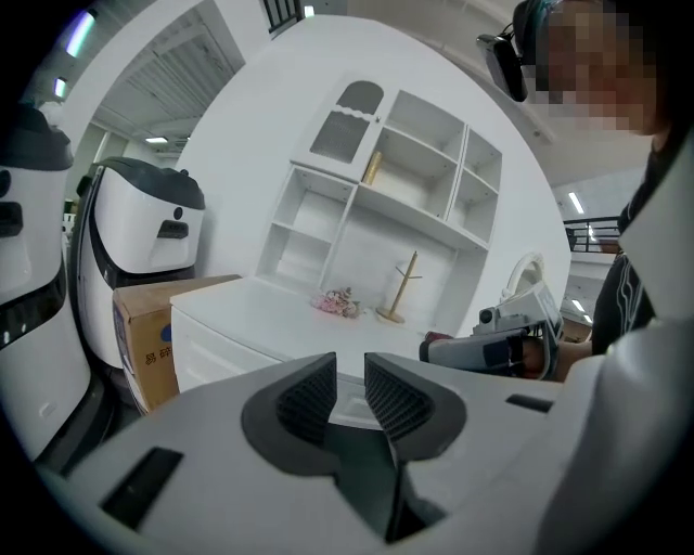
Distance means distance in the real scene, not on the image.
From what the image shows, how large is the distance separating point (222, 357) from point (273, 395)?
34.3 centimetres

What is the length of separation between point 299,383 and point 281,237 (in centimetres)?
78.3

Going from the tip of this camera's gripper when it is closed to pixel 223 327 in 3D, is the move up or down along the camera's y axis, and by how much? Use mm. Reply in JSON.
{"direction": "down", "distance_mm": 51}

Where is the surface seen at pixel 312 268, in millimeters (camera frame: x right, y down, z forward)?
(-197, -40, 871)

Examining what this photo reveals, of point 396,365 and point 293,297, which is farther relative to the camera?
point 293,297

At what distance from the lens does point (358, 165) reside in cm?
57.5

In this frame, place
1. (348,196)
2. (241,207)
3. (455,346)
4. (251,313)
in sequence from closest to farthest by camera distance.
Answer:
(455,346) < (251,313) < (348,196) < (241,207)

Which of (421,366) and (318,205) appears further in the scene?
(318,205)

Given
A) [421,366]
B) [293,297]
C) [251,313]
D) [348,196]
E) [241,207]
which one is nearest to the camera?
[421,366]

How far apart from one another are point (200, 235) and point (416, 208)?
49.35 inches

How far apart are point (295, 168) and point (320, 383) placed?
73.3cm

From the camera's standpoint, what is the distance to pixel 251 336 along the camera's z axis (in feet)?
0.950

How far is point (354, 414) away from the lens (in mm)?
311

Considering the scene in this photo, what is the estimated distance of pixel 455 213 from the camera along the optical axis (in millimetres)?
871

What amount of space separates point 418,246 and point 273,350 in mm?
873

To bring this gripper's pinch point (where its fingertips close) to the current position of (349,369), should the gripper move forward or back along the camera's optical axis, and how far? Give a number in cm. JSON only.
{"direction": "forward", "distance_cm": 20.2}

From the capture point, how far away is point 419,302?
931 mm

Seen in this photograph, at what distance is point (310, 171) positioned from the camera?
1.918 feet

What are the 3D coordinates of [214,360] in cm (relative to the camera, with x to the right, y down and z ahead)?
(-29.6, 18.6, 27.4)

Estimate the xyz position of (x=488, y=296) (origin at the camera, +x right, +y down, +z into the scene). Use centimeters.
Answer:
(100.2, 15.1, 96.7)

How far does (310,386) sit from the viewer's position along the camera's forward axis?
0.254 ft

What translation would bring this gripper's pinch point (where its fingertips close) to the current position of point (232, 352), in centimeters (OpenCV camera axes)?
(-24.5, 10.4, 16.3)

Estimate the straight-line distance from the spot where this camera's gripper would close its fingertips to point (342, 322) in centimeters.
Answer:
45.1

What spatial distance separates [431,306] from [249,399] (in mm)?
1049

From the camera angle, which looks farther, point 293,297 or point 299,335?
point 293,297

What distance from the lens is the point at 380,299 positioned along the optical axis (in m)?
0.913

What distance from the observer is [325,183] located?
2.154 feet
